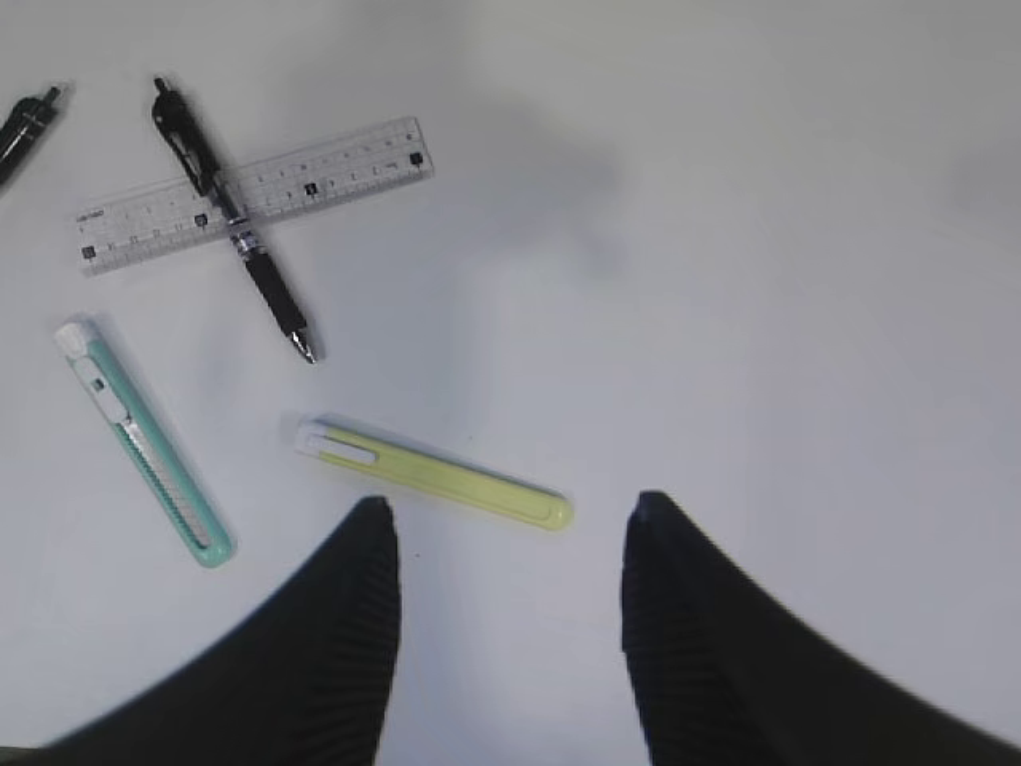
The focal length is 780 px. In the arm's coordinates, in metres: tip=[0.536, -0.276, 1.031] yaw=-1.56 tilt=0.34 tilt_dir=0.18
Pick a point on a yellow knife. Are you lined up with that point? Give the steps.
Yellow knife: at (433, 474)
Going straight down, the gripper lands at: (525, 359)
Gap right in the picture ≈ -0.042 m
Gap up in the picture ≈ -0.052 m
Picture right, in the arm's axes = (cos(yaw), sin(yaw)) = (cos(-1.56), sin(-1.56)) = (0.011, -1.000)
Picture up, in the arm's axes = (-sin(yaw), cos(yaw)) = (1.000, 0.011)
Move = gap right × picture right + gap up × picture up = -0.042 × (0.011, -1.000) + (-0.052) × (1.000, 0.011) = (-0.052, 0.041) m
Goal = tip + move = (0.536, -0.276) + (-0.052, 0.041) = (0.484, -0.235) m
Length of the move = √((-0.052)² + 0.041²) = 0.066 m
Lined up (within 0.02 m)? 0.066 ≥ 0.02, so no
